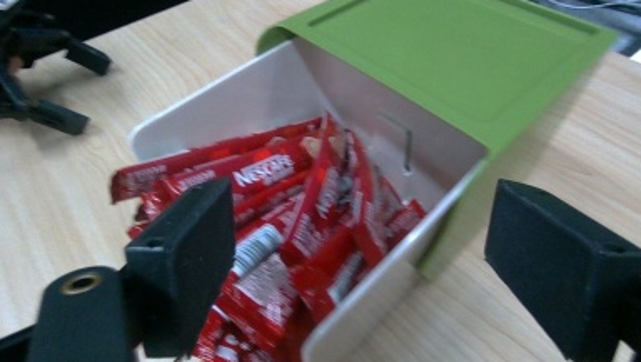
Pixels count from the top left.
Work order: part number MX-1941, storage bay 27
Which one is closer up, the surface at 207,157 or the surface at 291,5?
The surface at 207,157 is in front.

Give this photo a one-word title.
Sachets

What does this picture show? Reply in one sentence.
A robot gripper's dark jaws are spread around an open white box with a green lid, filled with red sachets, on a light wooden table.

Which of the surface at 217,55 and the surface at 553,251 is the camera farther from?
The surface at 217,55 sits farther back.

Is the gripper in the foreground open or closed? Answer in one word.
Open

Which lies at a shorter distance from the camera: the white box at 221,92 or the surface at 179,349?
It's the surface at 179,349.

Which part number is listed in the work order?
Part number MX-1941

